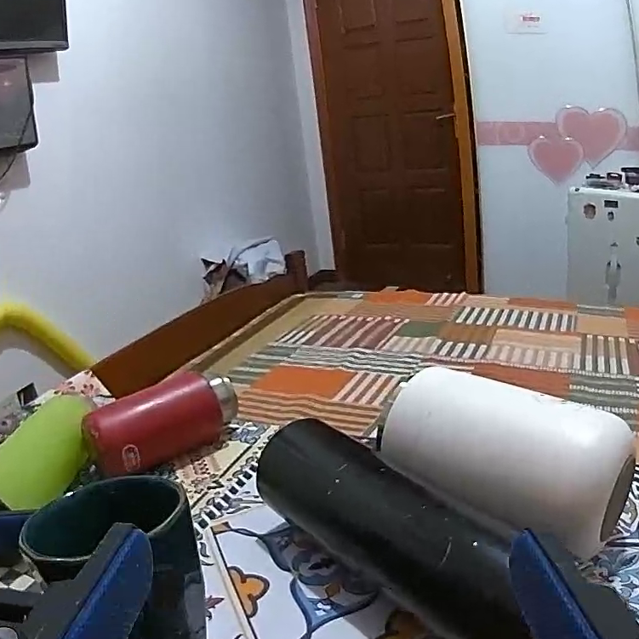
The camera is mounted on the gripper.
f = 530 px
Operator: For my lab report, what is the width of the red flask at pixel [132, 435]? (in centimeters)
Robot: 5.9 centimetres.
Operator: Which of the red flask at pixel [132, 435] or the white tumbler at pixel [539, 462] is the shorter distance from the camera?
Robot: The white tumbler.
